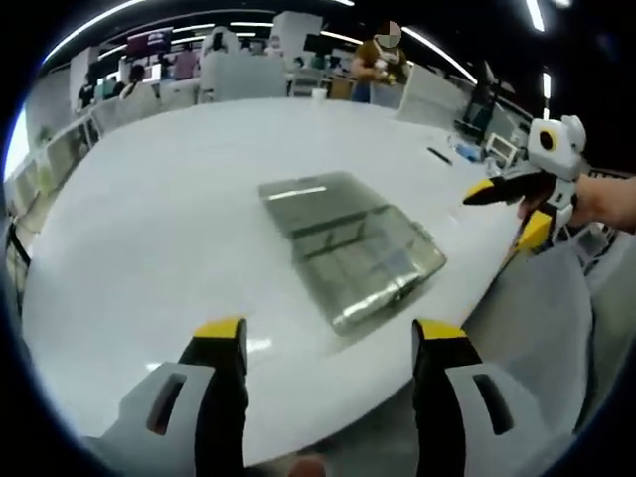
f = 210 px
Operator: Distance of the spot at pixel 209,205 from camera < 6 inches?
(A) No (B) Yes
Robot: A
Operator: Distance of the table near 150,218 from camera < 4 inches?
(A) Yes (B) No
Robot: B
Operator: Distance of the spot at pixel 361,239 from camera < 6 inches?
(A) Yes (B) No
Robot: B
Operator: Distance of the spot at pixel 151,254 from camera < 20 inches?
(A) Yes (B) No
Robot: A
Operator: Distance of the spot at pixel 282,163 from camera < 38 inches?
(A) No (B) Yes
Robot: B
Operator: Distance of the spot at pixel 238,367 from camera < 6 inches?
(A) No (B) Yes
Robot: B
